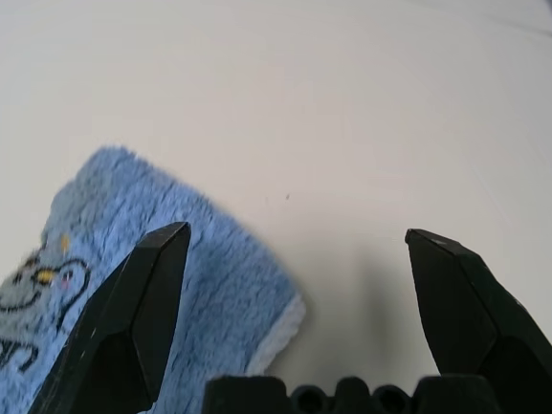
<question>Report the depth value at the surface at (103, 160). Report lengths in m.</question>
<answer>0.17 m.</answer>
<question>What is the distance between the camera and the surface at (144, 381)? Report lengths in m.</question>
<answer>0.08 m.</answer>
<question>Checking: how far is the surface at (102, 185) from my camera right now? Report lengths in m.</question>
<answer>0.16 m.</answer>
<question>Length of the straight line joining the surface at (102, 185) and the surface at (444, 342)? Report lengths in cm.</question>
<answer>14 cm.</answer>
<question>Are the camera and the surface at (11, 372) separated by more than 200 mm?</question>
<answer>Nope.</answer>
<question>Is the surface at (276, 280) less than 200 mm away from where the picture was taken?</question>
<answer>Yep.</answer>
